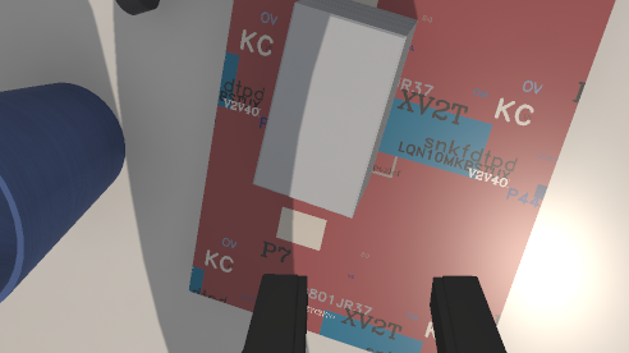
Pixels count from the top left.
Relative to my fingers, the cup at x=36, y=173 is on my left.
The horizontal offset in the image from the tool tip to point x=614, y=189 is 115 millimetres right.
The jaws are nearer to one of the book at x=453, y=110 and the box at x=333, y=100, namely the box.
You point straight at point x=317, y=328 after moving 17 millimetres left and 146 millimetres down.
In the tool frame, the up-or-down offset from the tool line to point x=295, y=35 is 18 millimetres up.
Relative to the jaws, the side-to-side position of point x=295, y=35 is 23 millimetres left.
